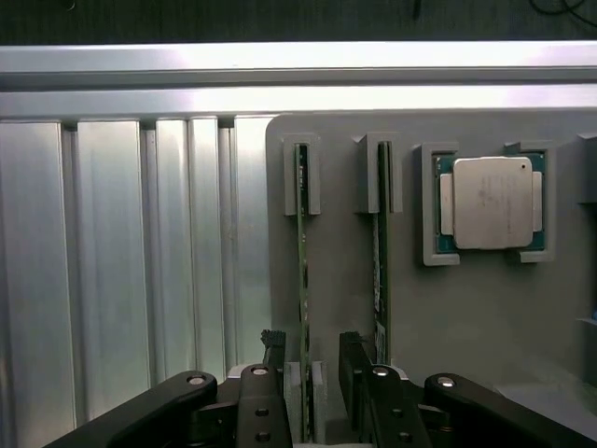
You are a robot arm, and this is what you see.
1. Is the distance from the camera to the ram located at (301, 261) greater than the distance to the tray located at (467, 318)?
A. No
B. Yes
A
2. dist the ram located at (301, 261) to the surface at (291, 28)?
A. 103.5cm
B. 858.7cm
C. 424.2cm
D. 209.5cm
A
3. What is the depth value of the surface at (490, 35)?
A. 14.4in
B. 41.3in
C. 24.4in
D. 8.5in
B
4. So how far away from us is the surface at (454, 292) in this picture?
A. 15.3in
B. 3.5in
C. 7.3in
C
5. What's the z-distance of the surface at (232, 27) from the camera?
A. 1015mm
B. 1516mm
A
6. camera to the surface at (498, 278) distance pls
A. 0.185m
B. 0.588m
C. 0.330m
A
